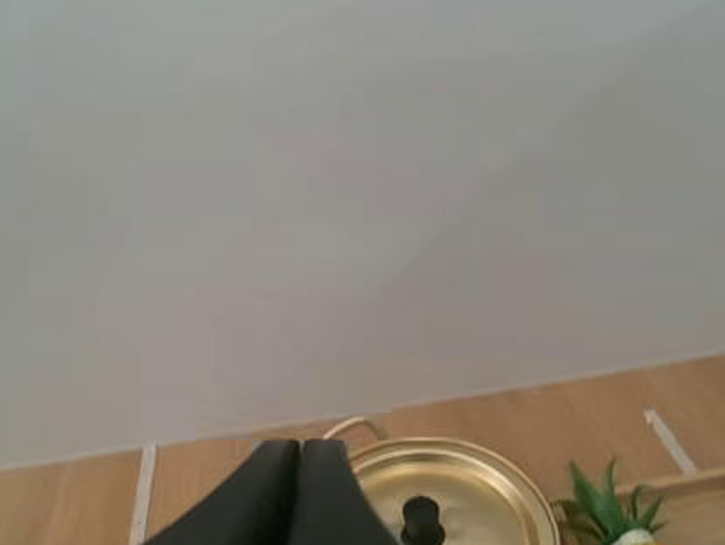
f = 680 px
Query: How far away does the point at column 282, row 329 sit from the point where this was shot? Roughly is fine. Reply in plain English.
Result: The photo places the point at column 282, row 329 at a depth of 57 centimetres.
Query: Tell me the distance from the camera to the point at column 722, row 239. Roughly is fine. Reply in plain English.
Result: Measured from the camera, the point at column 722, row 239 is 58 centimetres away.
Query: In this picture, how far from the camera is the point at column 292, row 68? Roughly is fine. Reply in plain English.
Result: The point at column 292, row 68 appears at a camera distance of 46 centimetres.
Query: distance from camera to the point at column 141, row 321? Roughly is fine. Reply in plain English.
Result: The camera sees the point at column 141, row 321 at a depth of 55 centimetres.
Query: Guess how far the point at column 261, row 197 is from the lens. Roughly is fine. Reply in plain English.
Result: The point at column 261, row 197 has a depth from the camera of 51 centimetres.
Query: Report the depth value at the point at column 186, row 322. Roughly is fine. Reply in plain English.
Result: Looking through the camera, the point at column 186, row 322 is about 55 centimetres away.
